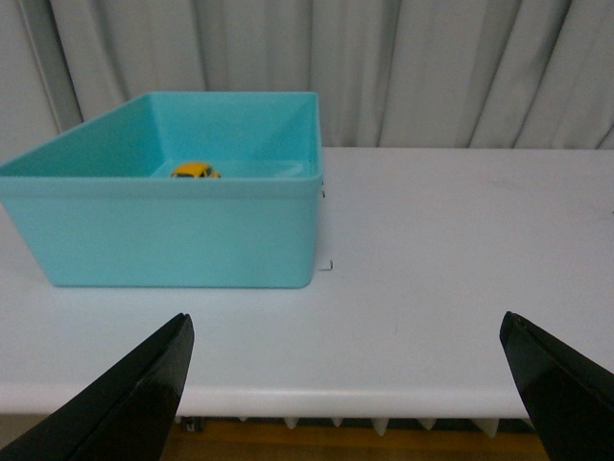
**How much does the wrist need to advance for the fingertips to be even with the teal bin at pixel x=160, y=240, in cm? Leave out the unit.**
18.6

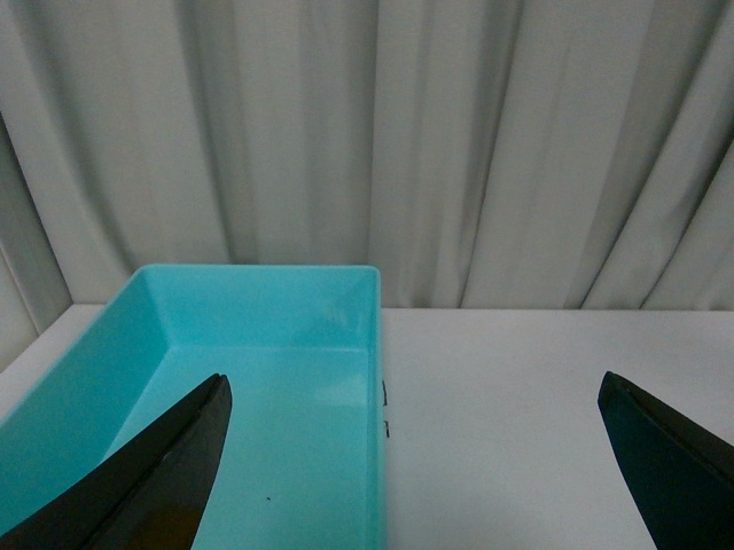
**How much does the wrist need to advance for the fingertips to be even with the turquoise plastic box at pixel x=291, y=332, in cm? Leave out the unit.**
32.7

